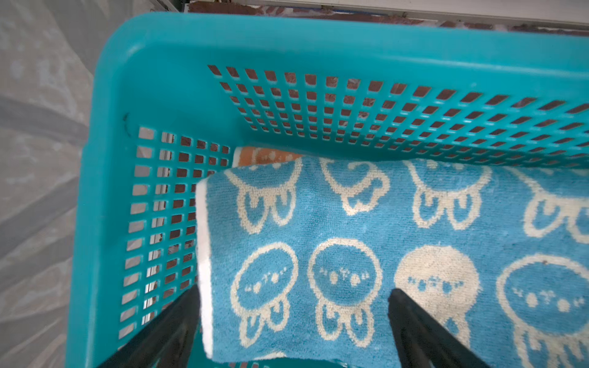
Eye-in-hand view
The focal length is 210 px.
From this vantage point, how far off is the point at [279, 247]?
That's 13.3 cm.

From this vantage point, how far off is the orange towel at [252, 155]?
That's 17.6 cm.

From this vantage point, how far off is the point at [381, 40]?
That's 8.3 cm.

From this vantage point, how far off is the point at [184, 99]?
That's 12.9 cm.

From this vantage point, how far off is the point at [313, 189]?
That's 13.1 cm.

From this vantage point, how far off is the point at [485, 81]?
That's 8.4 cm.

farther from camera: the point at [291, 99] than the point at [69, 172]? (yes/no)
No

